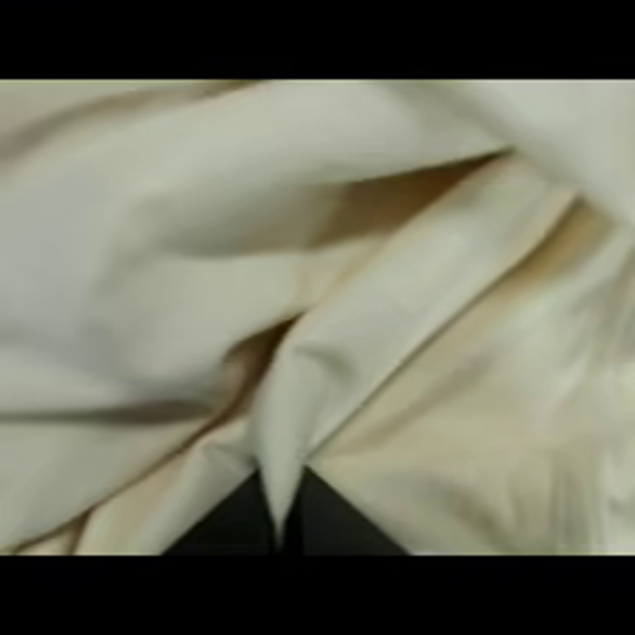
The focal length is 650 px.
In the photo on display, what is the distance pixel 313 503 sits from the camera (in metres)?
0.160
